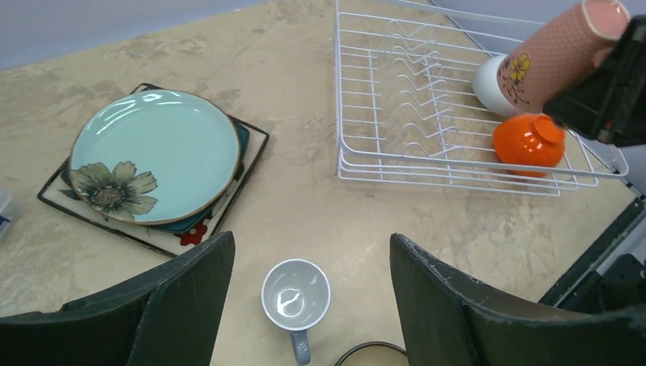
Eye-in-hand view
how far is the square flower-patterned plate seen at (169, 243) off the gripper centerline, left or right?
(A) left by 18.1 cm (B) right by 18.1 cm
A
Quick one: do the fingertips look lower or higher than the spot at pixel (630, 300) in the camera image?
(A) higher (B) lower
A
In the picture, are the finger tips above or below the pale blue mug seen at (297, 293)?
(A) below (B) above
B
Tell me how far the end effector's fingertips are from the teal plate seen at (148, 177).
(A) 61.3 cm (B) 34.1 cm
B
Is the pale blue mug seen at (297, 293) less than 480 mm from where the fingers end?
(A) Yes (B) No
A
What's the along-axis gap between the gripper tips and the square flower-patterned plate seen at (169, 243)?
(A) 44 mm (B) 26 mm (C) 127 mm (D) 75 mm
C
